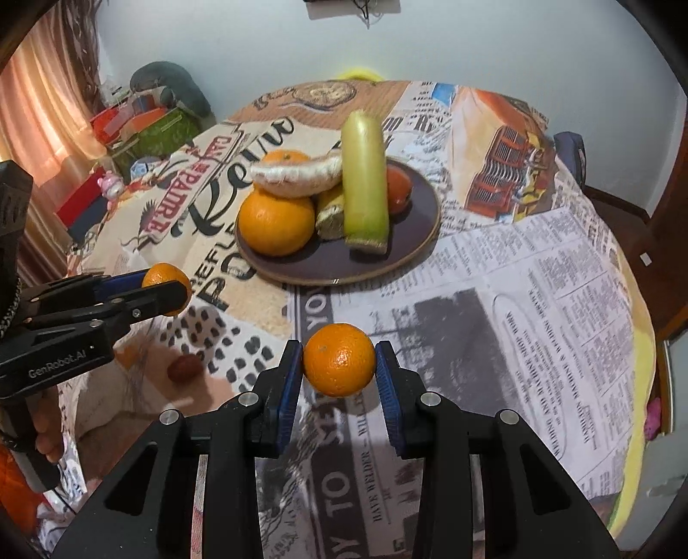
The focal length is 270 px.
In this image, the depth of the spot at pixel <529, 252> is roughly 7.5 in.
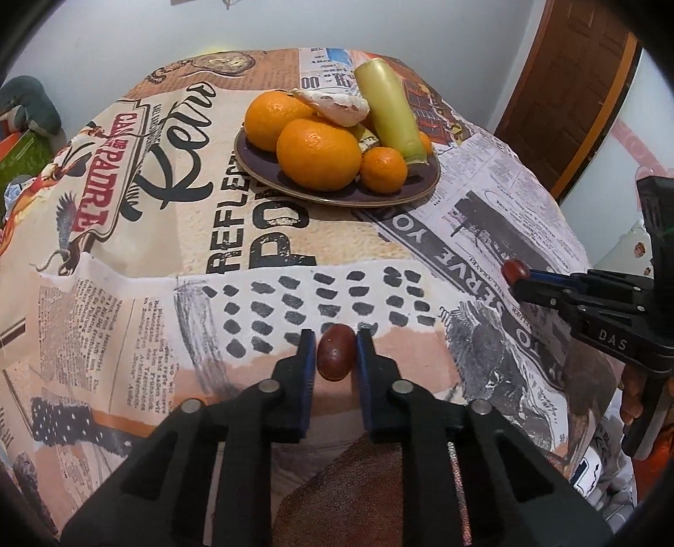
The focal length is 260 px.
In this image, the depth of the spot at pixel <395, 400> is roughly 2.9 in.
